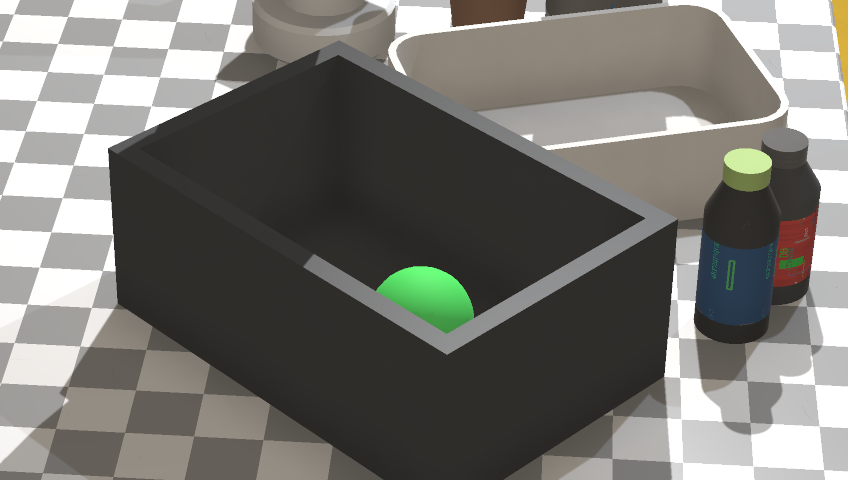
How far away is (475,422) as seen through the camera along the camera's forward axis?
1.47 meters

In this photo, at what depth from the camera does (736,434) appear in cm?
156.1

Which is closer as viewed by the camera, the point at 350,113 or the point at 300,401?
the point at 300,401

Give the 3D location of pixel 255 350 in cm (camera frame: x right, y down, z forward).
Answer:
(-10.4, 6.8, 156.6)

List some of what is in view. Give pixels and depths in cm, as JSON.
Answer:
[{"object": "bottle", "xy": [738, 251], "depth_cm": 159.8}]

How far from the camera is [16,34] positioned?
6.417 ft

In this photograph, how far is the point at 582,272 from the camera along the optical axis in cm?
149.3

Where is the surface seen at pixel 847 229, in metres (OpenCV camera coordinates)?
(0.292, -0.007, 1.752)

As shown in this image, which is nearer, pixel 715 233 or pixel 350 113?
pixel 715 233

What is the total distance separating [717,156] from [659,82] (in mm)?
176

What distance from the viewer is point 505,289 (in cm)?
166.9

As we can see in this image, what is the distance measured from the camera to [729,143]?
5.679 feet

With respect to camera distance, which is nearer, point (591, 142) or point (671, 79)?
point (591, 142)

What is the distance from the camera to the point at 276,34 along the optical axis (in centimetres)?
191.3

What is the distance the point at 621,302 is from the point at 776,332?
16.1cm

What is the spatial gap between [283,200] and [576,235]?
23.0cm

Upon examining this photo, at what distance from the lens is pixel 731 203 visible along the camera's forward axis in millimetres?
1590

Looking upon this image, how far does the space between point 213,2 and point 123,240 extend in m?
0.42
